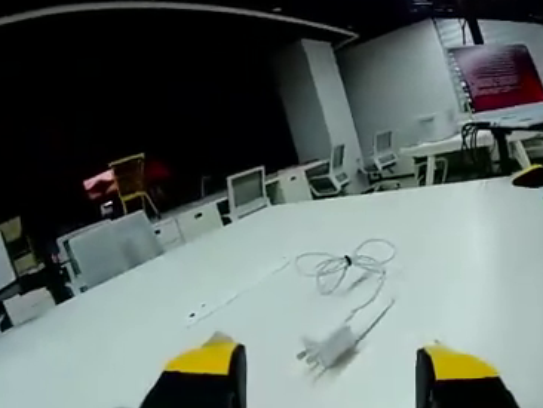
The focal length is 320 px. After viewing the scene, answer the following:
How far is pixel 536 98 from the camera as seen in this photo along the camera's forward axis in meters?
0.69

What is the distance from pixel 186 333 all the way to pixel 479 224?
1.701 ft

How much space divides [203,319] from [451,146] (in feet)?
6.71

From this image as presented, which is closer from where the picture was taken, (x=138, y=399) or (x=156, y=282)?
(x=138, y=399)

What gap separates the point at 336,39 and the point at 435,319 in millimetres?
5013

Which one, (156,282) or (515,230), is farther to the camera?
(156,282)

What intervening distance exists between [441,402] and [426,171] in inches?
98.79

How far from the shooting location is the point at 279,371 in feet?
0.96

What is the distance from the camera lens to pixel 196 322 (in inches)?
18.38

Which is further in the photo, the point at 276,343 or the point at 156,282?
the point at 156,282

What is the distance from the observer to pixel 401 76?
13.796 feet

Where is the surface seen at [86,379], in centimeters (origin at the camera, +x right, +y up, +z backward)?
(-29.1, -25.7, -35.7)

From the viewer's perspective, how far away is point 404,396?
20.0 cm

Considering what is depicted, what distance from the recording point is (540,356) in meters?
0.16

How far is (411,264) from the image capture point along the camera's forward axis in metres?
0.42

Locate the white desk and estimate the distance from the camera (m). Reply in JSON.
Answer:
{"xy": [524, 278], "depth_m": 0.263}

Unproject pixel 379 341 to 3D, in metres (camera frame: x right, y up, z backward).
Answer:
(0.105, -0.142, -0.284)

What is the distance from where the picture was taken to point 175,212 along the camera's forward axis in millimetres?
2769
